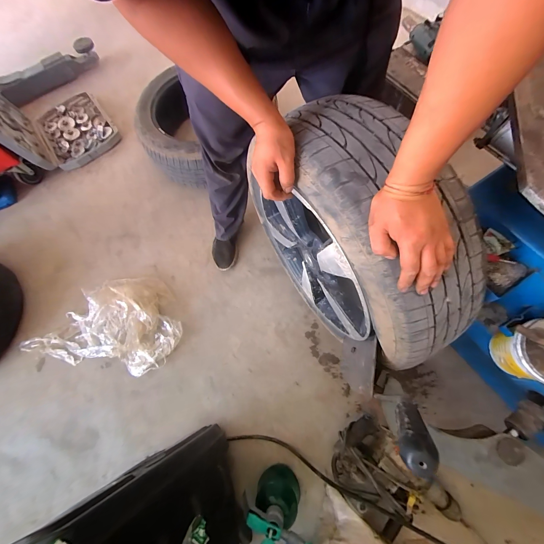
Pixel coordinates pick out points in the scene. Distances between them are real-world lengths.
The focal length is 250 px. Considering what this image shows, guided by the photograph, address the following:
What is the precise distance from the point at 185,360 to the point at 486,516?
41.20 inches

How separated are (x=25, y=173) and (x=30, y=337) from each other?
820 mm

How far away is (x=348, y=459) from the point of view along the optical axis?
28.73 inches

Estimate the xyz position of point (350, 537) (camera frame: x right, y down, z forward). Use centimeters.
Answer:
(20.9, 70.8, 67.5)

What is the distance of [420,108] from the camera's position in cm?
25.4

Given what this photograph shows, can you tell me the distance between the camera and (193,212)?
1.181 meters

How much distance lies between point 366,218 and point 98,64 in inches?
80.92

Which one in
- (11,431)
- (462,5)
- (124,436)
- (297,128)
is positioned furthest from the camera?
(11,431)

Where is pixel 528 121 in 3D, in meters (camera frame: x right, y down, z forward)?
(0.354, -0.208, 0.349)

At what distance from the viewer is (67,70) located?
59.50 inches

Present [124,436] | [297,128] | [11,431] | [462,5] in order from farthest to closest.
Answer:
1. [11,431]
2. [124,436]
3. [297,128]
4. [462,5]

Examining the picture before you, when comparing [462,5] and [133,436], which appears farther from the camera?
[133,436]

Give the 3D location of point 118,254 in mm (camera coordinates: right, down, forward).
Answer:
(-696, -79, 1142)

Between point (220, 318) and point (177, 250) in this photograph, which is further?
point (177, 250)

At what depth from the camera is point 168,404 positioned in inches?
37.70

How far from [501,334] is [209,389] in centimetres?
85.8

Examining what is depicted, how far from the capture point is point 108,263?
112.4cm

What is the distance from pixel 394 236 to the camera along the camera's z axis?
0.334m

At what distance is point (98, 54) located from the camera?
1555 mm

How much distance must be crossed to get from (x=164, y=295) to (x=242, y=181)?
1.845 feet

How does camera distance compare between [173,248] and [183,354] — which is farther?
[173,248]

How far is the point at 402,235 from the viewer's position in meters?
0.327

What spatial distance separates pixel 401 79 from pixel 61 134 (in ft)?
5.703
